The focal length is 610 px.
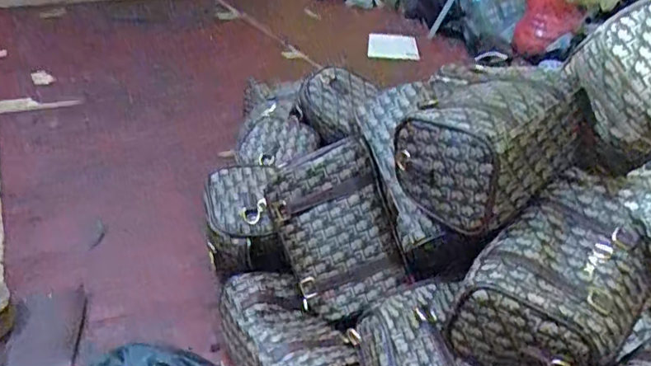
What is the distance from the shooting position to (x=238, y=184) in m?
0.842

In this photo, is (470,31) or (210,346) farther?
(470,31)

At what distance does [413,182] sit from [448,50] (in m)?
2.157

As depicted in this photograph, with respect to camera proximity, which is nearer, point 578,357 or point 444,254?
point 578,357

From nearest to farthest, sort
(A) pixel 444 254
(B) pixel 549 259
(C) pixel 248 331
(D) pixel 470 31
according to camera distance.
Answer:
(B) pixel 549 259 < (A) pixel 444 254 < (C) pixel 248 331 < (D) pixel 470 31

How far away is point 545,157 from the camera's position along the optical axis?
0.675 m

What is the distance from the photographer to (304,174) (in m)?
0.775

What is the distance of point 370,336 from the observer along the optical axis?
0.660 m

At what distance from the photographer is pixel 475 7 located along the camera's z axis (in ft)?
8.425

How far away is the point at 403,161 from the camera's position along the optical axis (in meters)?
0.698

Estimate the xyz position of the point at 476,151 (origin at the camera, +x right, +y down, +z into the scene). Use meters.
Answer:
(0.149, -0.031, 0.618)

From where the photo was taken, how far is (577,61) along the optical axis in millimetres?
734

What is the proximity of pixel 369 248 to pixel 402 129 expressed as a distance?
0.169 m

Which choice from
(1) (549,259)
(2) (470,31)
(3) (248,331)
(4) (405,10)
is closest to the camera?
(1) (549,259)

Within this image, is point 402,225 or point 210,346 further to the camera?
point 210,346

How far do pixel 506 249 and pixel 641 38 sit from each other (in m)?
0.270

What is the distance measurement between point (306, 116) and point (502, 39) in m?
1.778

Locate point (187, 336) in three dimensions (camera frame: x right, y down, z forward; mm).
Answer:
(-212, 237, 932)

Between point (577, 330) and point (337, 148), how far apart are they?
1.142ft

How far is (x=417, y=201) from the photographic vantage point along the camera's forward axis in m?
0.709

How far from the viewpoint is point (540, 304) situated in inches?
22.80

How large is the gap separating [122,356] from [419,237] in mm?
387

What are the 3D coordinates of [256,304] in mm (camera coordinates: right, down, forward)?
(-93, 163, 814)
